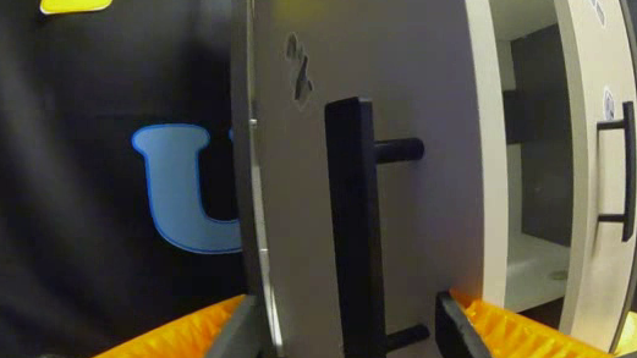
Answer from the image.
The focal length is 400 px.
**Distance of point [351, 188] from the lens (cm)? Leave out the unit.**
14.4

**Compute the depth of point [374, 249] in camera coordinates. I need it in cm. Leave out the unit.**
14.1

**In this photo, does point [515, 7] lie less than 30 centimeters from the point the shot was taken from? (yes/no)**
no

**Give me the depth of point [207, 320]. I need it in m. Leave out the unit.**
0.125

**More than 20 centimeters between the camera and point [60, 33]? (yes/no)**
yes

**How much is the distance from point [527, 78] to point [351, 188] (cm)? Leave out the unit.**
66.7

